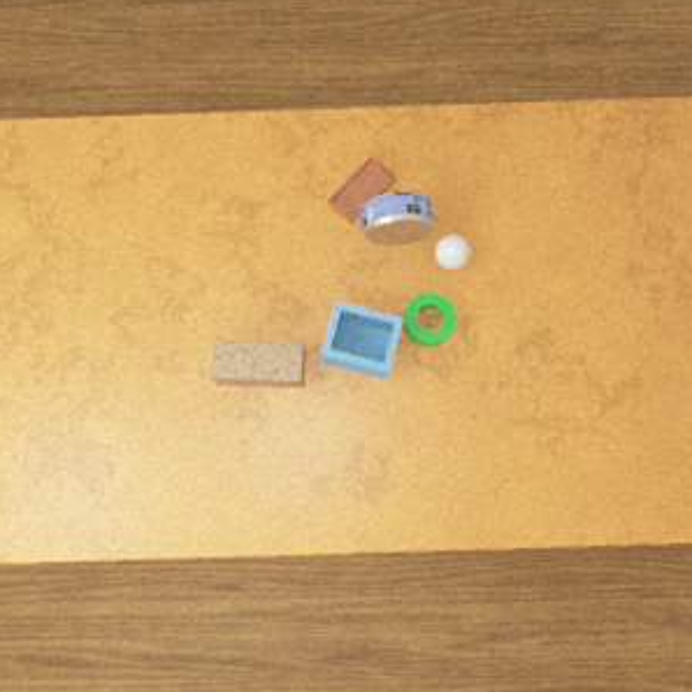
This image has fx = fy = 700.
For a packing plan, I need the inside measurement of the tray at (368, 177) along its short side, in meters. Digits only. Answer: 0.036
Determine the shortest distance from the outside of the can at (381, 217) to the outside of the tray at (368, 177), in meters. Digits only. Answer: 0.014
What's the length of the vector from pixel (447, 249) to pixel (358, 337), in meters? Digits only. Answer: 0.143
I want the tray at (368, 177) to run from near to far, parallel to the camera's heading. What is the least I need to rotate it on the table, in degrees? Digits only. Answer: 39
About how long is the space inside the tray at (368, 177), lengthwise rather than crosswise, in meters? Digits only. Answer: 0.076
